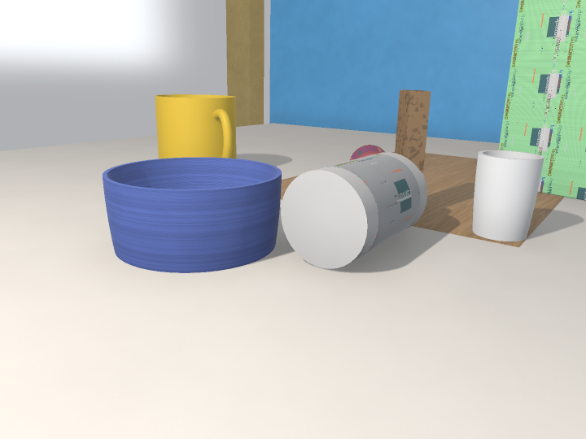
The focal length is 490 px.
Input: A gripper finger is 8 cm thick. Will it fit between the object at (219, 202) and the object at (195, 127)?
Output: Yes
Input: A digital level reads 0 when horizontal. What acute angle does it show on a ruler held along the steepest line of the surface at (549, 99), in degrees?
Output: 90
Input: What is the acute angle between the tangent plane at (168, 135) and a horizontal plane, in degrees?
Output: 90
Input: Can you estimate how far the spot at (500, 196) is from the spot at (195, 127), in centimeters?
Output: 32
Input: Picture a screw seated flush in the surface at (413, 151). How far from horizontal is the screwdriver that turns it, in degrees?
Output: 0
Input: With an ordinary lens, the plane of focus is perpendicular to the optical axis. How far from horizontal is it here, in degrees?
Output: 74
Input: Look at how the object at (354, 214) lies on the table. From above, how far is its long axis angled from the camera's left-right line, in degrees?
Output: 55
